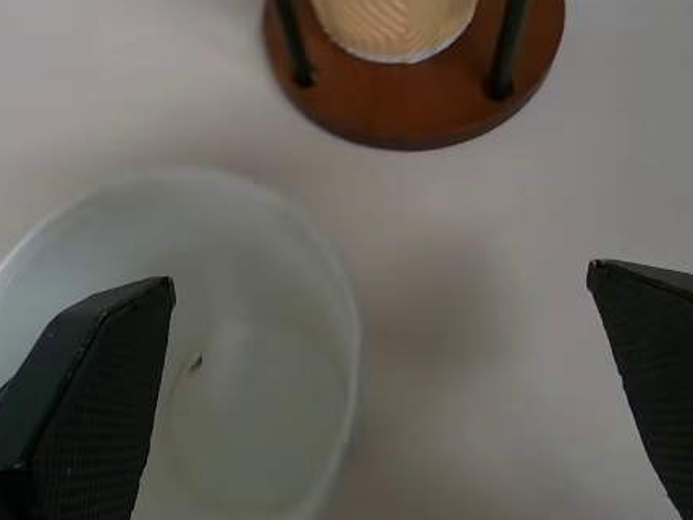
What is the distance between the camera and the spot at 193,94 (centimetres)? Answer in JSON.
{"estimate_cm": 22.2}
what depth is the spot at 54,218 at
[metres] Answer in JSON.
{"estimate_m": 0.121}
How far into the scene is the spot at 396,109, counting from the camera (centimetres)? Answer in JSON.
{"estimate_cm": 20.6}
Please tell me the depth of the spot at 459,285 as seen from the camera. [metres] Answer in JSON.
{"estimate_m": 0.194}
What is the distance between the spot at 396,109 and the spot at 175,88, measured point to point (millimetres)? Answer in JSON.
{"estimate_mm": 81}
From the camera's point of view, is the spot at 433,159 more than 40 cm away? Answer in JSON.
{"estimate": false}
